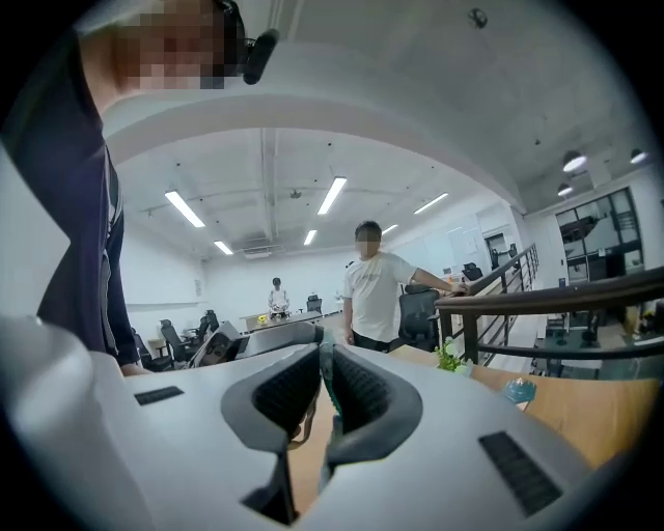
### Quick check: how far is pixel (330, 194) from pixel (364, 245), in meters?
1.86

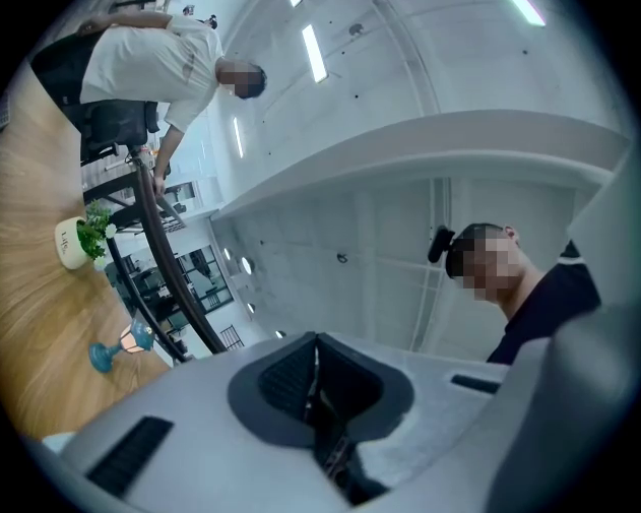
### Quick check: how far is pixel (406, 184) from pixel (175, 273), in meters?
2.50

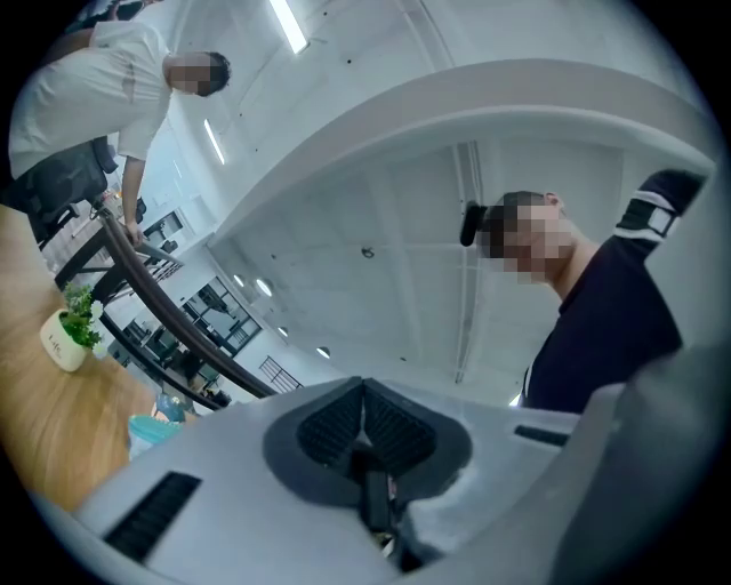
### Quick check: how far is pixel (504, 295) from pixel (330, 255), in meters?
3.29

